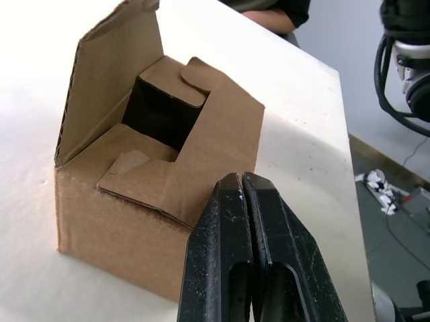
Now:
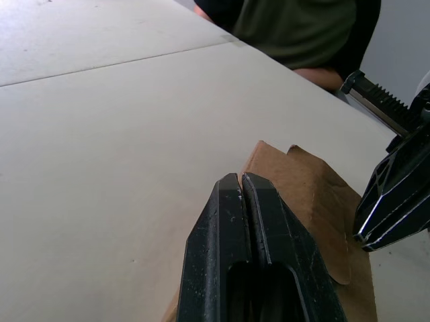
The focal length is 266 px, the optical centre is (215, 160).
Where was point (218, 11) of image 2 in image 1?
out of view
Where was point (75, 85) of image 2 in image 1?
out of view
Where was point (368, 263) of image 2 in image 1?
[248, 153]
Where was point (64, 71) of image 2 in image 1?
out of view
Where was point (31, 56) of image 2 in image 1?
out of view
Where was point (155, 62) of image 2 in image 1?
out of view
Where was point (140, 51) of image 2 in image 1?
out of view
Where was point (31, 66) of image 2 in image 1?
out of view
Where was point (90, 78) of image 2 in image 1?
out of view
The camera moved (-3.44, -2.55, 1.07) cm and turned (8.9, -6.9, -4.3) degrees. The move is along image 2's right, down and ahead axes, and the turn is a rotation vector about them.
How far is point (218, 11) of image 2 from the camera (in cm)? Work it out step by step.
Same point in image 1: out of view, so can't triangulate
Depth ≈ 74.1 cm
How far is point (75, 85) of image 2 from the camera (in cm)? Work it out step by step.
Same point in image 1: out of view, so can't triangulate
Depth ≈ 24.4 cm
